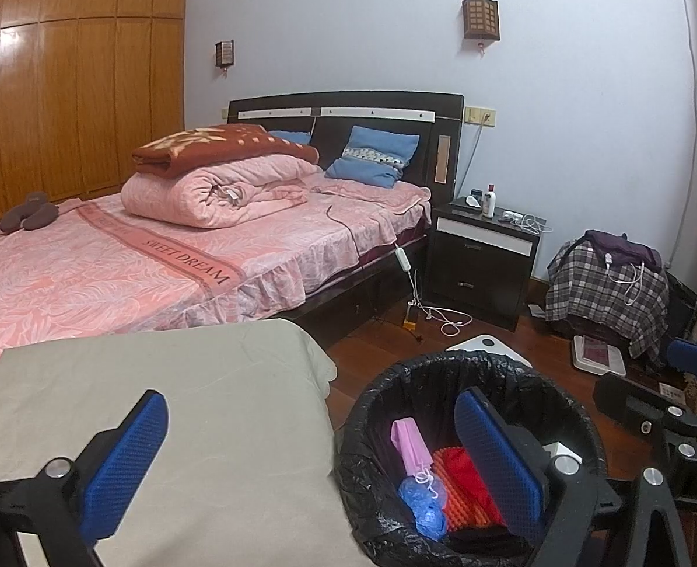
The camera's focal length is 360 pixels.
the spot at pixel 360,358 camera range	133 centimeters.
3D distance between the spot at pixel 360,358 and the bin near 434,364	87 centimeters.
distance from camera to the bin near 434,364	49 centimeters.
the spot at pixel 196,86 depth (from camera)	283 centimeters.
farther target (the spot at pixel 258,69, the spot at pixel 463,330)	The spot at pixel 258,69.
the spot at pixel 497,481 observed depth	8 centimeters.
